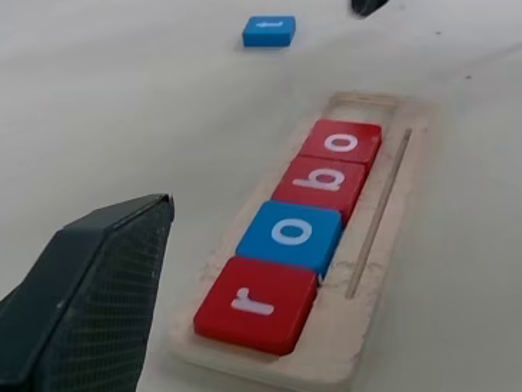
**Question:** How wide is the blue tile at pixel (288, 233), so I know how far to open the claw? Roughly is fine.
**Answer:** 3 centimeters

